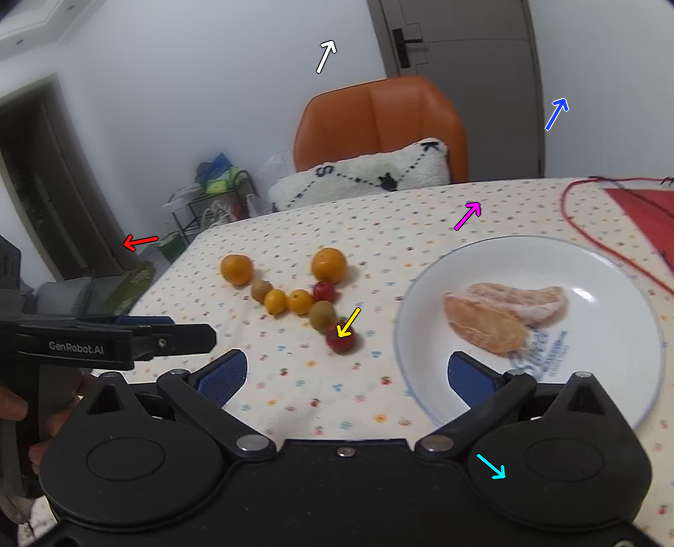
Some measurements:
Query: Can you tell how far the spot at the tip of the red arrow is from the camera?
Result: Approx. 2.3 m
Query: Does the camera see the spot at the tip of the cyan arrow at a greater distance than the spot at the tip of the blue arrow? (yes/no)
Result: No
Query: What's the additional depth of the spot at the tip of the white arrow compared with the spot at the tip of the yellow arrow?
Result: Approx. 1.1 m
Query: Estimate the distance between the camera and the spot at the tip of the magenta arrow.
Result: Approx. 0.4 m
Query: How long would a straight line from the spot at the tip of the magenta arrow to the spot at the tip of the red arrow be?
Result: Approx. 3.0 m
